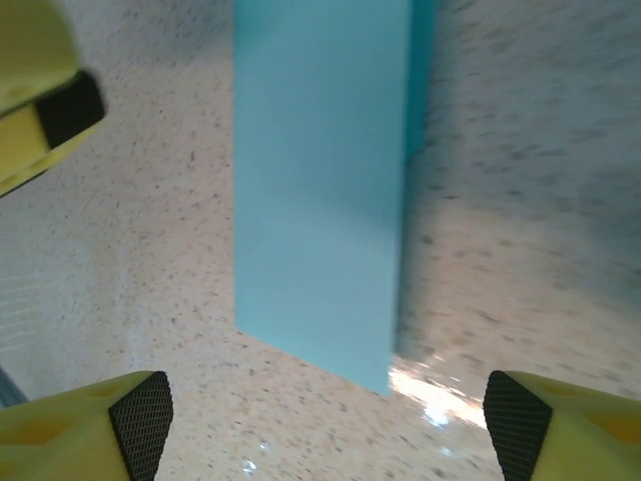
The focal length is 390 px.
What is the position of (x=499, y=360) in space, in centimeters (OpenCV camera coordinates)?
(6.1, 4.0, 13.3)

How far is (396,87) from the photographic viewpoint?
0.144 meters

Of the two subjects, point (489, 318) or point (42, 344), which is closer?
point (489, 318)

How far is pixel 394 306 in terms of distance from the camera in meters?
0.155

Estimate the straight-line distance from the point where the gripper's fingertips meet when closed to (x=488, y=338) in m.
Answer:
0.070

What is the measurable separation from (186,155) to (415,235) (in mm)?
146

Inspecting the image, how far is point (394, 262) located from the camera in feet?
0.498

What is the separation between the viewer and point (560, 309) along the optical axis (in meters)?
0.121

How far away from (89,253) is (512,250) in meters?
0.313

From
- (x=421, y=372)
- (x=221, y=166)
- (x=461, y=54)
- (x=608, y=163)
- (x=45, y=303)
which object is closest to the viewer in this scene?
(x=608, y=163)

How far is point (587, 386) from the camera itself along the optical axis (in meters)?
0.118

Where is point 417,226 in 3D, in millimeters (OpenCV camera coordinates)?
(36, -7, 147)

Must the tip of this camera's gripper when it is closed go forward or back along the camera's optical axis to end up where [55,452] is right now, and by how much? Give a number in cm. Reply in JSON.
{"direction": "back", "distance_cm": 3.6}

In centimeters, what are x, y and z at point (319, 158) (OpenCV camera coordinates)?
(-0.1, -3.7, 16.8)

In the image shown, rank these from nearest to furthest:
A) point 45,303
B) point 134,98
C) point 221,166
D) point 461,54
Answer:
point 461,54 < point 221,166 < point 134,98 < point 45,303

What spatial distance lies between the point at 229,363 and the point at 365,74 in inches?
6.49

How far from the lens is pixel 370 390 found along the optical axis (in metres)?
0.166

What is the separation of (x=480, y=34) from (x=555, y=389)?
10.9 cm

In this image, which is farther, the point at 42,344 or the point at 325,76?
the point at 42,344

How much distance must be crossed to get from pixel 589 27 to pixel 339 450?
0.184 metres

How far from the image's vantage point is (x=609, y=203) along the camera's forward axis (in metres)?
0.111

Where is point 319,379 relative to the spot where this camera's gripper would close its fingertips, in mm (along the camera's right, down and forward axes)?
(-2, 28, 89)

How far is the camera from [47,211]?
361mm

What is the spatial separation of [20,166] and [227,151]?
0.335ft

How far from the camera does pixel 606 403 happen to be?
0.070 metres

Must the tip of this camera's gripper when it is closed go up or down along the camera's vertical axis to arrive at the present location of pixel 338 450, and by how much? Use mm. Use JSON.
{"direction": "down", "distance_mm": 60}

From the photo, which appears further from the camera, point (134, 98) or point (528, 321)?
point (134, 98)
